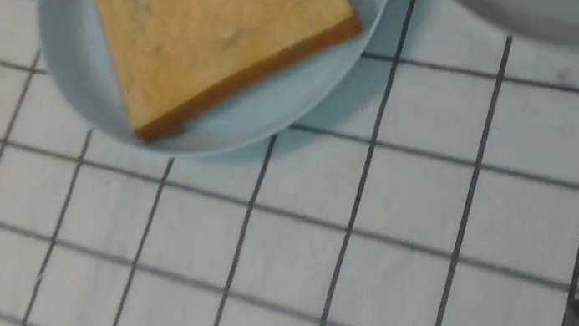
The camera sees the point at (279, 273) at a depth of 346 millimeters.
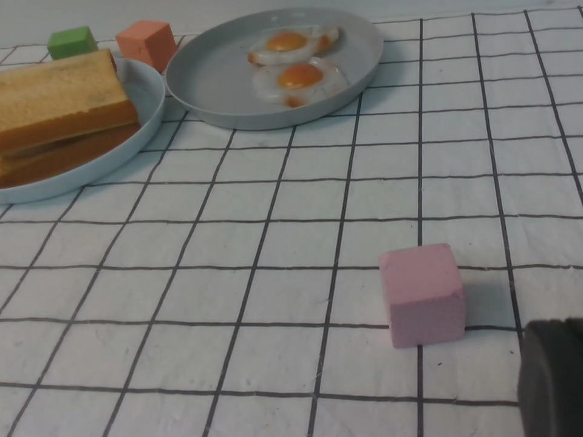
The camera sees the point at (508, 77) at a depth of 424 millimeters.
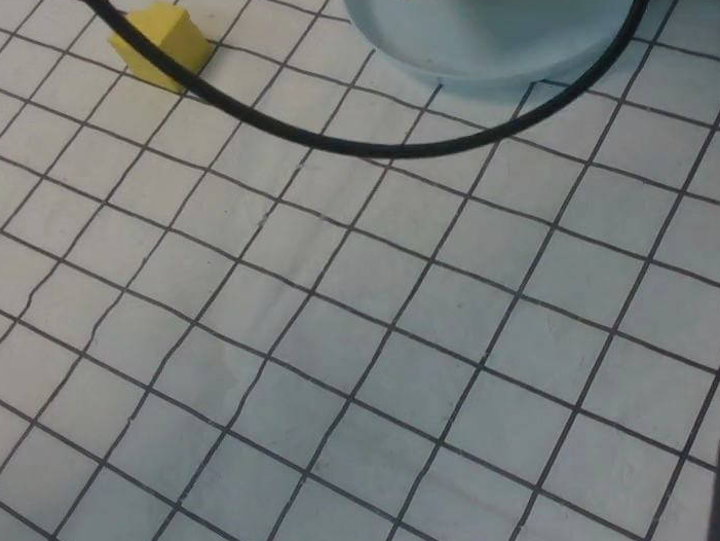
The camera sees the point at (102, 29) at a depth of 628 millimeters.
